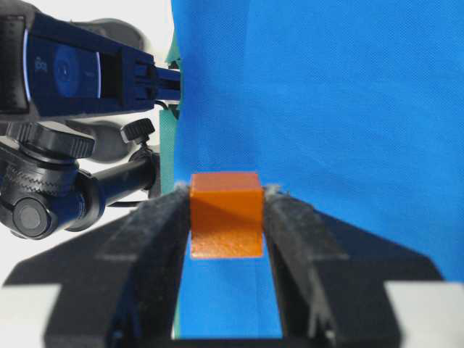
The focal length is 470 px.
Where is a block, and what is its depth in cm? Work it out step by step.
Position in the image: (225, 213)
Edges: (226, 172), (226, 258)
Size in pixels = 258 - 172 = 86 px
Real size ~ 3.0 cm
Depth = focal length * real size / size in pixels = 470 * 3.0 / 86 = 16.4 cm
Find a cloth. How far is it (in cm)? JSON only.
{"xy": [326, 95], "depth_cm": 34.8}
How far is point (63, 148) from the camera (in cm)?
24.4
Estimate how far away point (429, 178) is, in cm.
34.6
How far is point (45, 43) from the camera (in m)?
0.148
